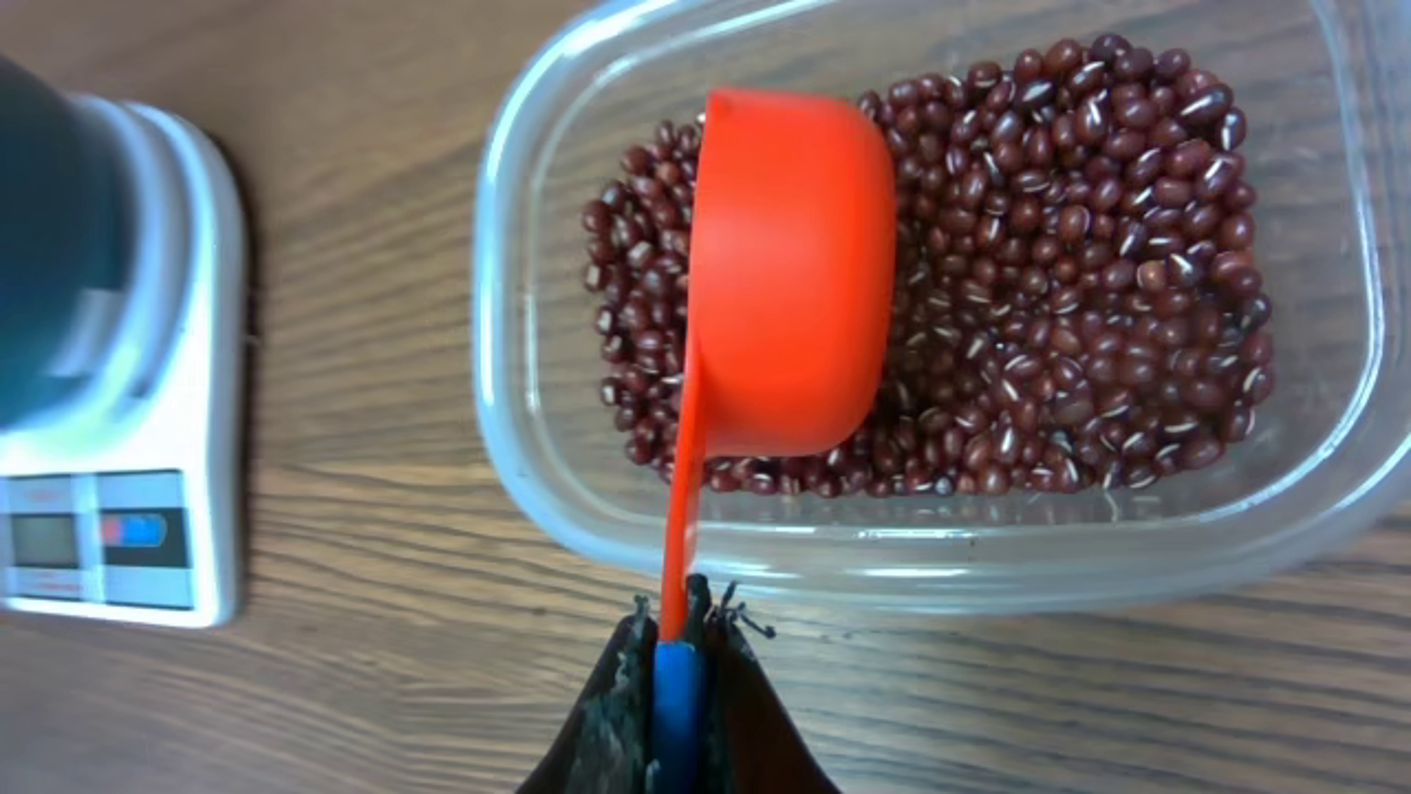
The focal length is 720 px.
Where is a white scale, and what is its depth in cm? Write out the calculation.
Location: (120, 466)
Edges: (118, 619), (126, 103)
Size in the image = √((126 − 118)² + (619 − 103)²) = 516 px
Real size ≈ 21.1 cm
Distance from the camera = focal length × real size / size in the image = 720 × 21.1 / 516 = 29.4 cm
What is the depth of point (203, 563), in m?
0.271
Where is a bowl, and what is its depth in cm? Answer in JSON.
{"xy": [1021, 552], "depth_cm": 10.8}
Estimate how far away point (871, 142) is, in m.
0.108
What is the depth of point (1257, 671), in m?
0.151
